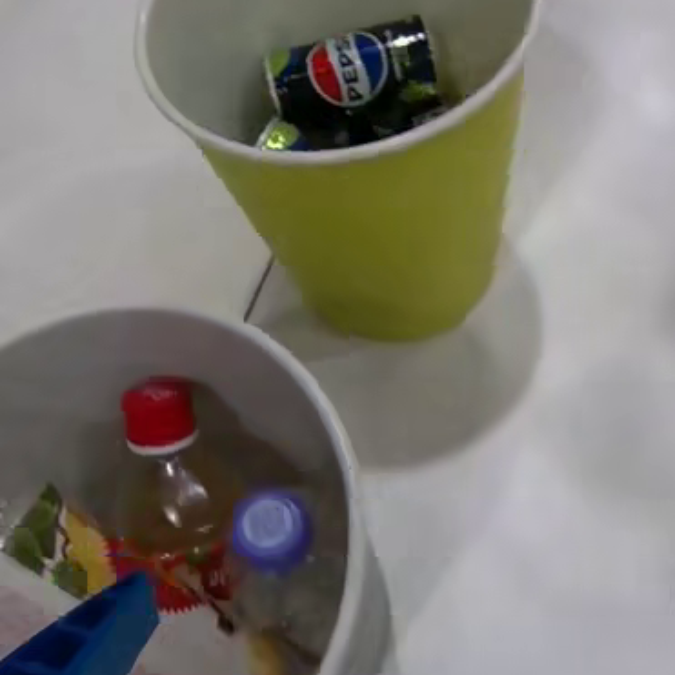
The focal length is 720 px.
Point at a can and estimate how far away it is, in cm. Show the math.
Position in the image: (381, 80)
Edge pixels: (277, 107), (436, 67)
Size in pixels = sqrt((436 - 277)^2 + (107 - 67)^2) = 164 px
Physical size ≈ 10.2 cm
Depth = focal length * physical size / size in pixels = 720 * 10.2 / 164 = 44.8 cm
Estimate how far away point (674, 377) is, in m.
0.498
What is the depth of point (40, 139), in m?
0.645
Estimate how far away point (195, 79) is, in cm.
41.0
